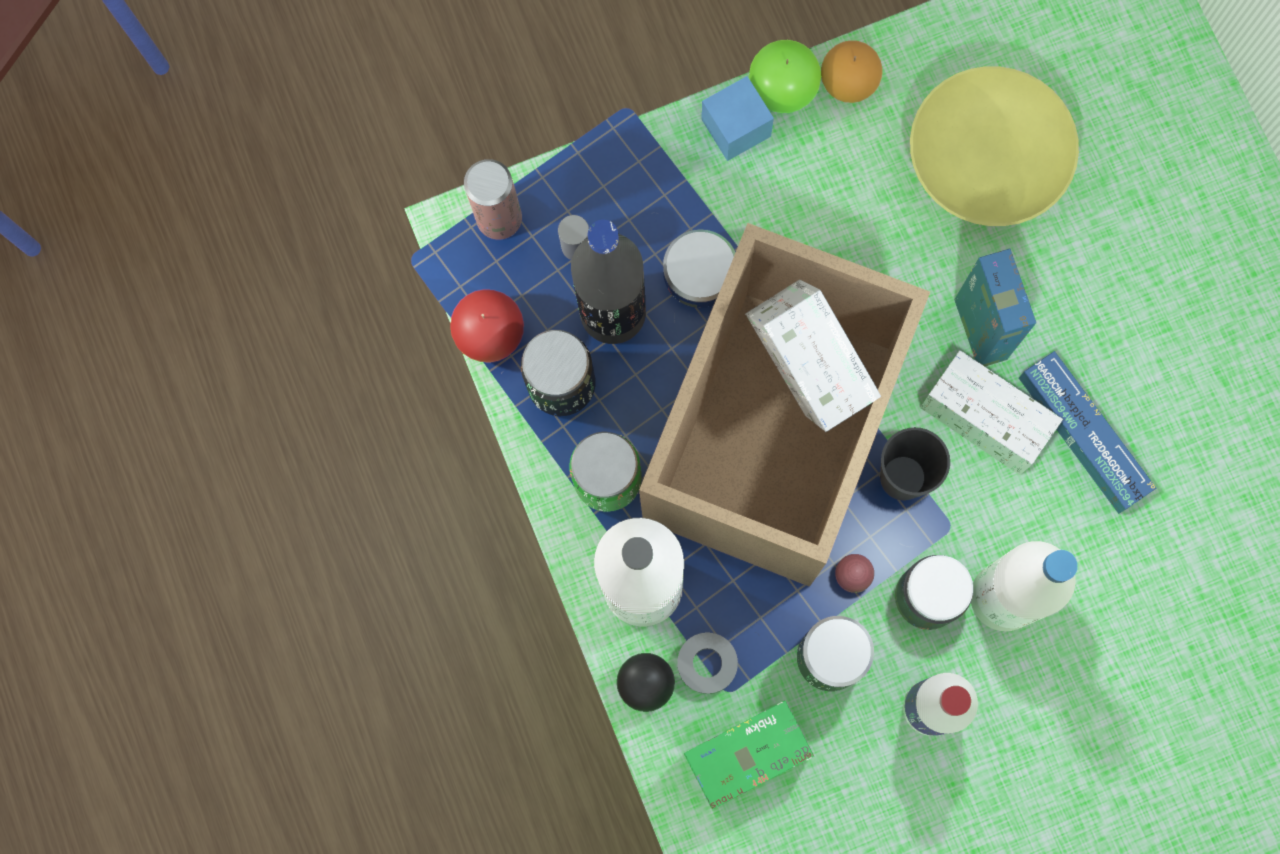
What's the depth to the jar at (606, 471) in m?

1.93 m

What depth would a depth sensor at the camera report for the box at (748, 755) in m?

1.89 m

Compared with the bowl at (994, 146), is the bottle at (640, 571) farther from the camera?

nope

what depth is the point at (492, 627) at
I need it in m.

2.89 m

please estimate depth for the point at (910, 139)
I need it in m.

2.05 m

